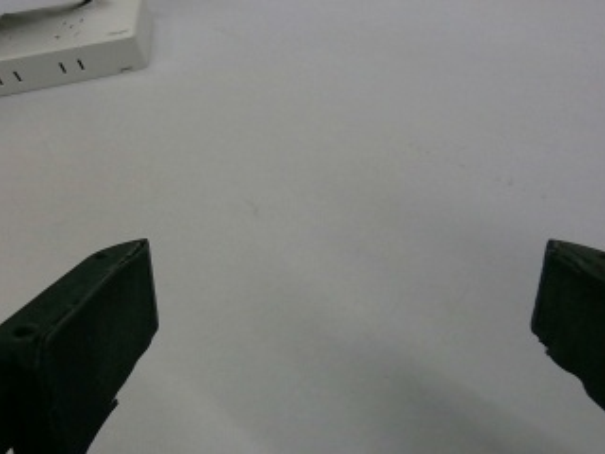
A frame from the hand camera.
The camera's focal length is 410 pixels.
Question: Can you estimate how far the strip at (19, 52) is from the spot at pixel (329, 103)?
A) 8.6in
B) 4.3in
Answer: A)

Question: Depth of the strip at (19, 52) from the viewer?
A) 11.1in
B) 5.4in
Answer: A)

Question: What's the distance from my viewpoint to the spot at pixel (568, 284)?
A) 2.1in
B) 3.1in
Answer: B)

